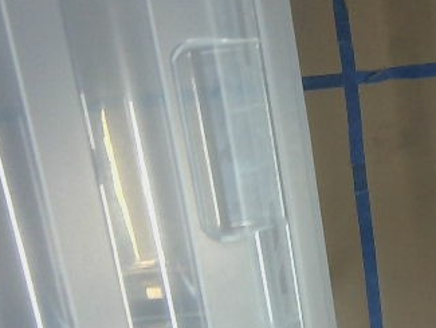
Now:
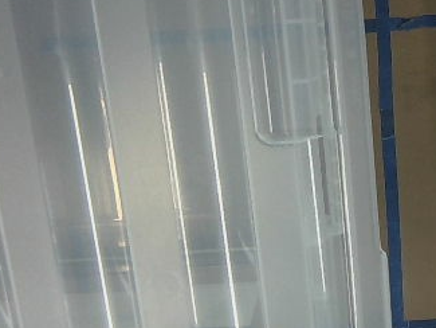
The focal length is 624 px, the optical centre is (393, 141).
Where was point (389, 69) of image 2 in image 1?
[359, 123]
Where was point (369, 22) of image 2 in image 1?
[334, 78]
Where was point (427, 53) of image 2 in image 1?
[397, 105]
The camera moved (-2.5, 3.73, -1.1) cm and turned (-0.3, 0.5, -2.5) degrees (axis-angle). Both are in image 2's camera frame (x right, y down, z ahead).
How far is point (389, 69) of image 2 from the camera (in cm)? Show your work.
In image 1: (359, 123)
Lens distortion: small
Without the rotation = (359, 123) rotated by (0.3, -0.5, 2.5) degrees = (354, 118)
Shift in y = 118 - 69 = 49 px
Pixels from centre = 118 - 141 = -23 px
Depth = (focal length * move down - pixels from centre * move ahead) / shift = (624 * 3.73 - (-23) * (-1.1)) / 49 = (2327.52 - 25.3) / 49 = 2302.22 / 49 = 47.0 cm
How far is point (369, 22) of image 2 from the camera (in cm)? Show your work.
In image 1: (334, 78)
Lens distortion: small
Without the rotation = (334, 78) rotated by (0.3, -0.5, 2.5) degrees = (331, 72)
Shift in y = 72 - 22 = 50 px
Pixels from centre = 72 - 141 = -69 px
Depth = (focal length * move down - pixels from centre * move ahead) / shift = (624 * 3.73 - (-69) * (-1.1)) / 50 = (2327.52 - 75.9) / 50 = 2251.62 / 50 = 45.0 cm
